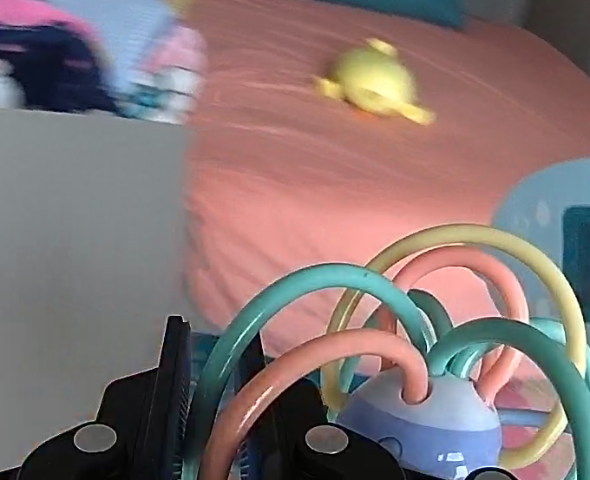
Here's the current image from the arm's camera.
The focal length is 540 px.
(1) Say whether the bed seen at 386,133 is located less than 300 cm from the camera that shot this.
Solution: Yes
(2) Say whether point 215,378 is located less than 20 cm from the camera that shot this.
Solution: Yes
(3) Say whether the tabletop seen at 4,220 is located less than 14 cm from the camera that shot this.
Solution: No
(4) Say whether point 352,75 is located less than 200 cm from the camera that shot this.
Solution: Yes
(5) Say whether point 530,47 is located less than 300 cm from the camera that shot this.
Solution: Yes
(6) Say whether point 363,438 is located less than 4.5 cm from the camera that shot this.
Solution: No
(7) Given point 138,213 and point 455,29, return the one closer to the camera.
Solution: point 138,213
(8) Checking: how far is point 414,49 from my camera right now, in cm? Leave out the unit.
Solution: 163.8
